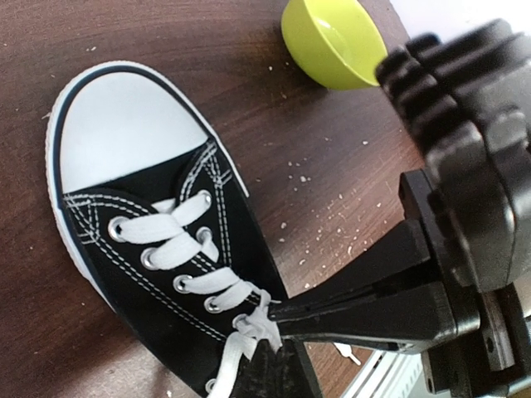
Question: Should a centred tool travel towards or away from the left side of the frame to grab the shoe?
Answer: Towards.

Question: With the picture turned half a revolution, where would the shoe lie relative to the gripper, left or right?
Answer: Right.

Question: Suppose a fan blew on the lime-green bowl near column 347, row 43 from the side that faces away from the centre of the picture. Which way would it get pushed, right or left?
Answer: Left.

